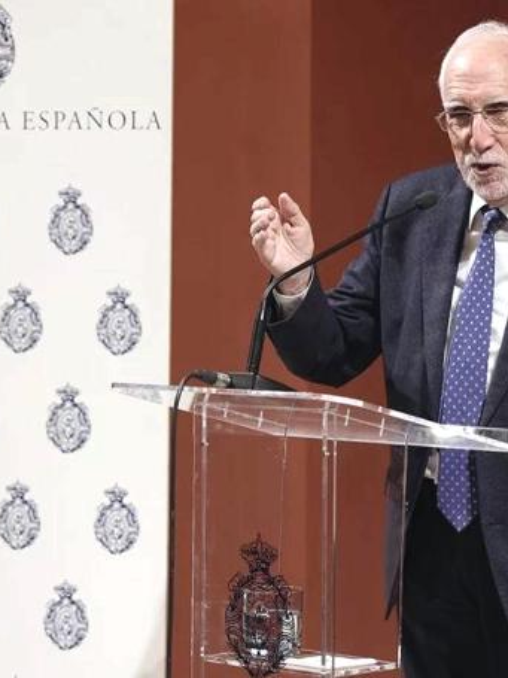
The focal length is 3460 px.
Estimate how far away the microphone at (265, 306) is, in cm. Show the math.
Edges: (427, 191), (274, 391)
Physical size parallel to the image plane ≈ 36.3 cm
Size in pixels = √((427 − 274)² + (391 − 191)²) = 252 px
Distance from the camera = focal length × physical size ÷ size in pixels = 3460 × 36.3 ÷ 252 = 498.4 cm
